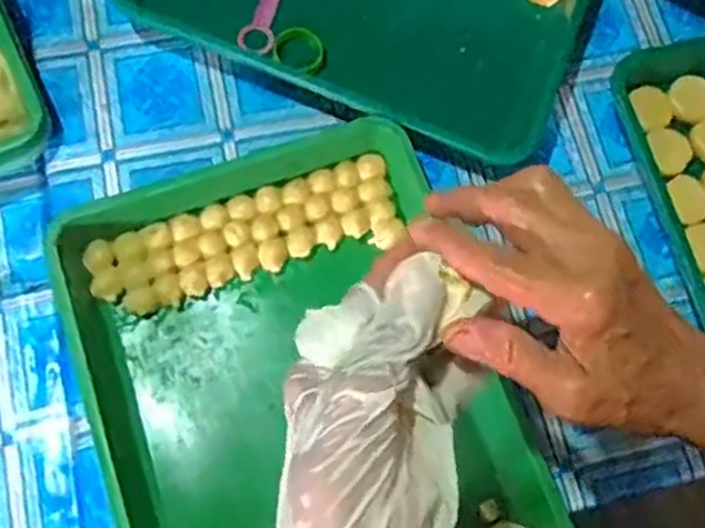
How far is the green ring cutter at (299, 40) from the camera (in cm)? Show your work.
Opposite edges: (271, 52), (326, 52)
Physical size across the view ≈ 4.5 cm
Size in pixels = 326 - 271 = 55 px
Focal length ≈ 790 px
Depth = focal length * physical size / size in pixels = 790 * 4.5 / 55 = 64.6 cm
